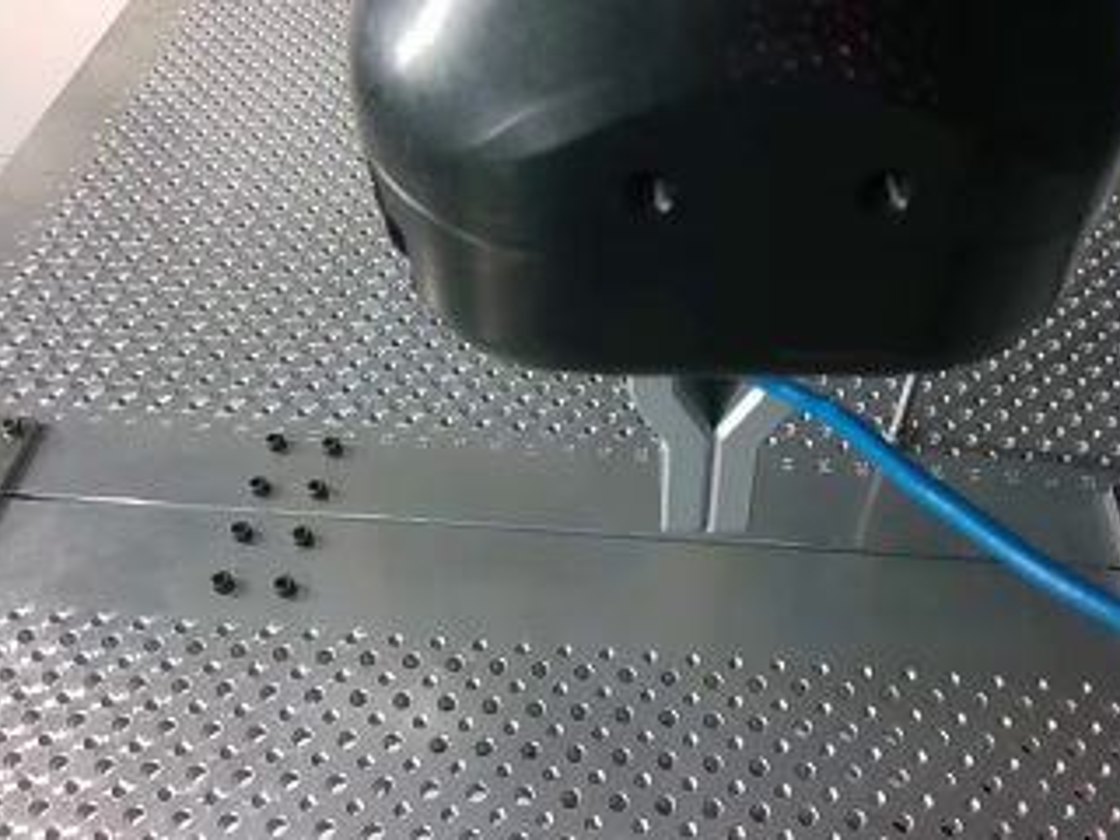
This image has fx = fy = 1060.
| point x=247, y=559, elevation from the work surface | 0.000 m |
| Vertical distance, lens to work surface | 0.438 m |
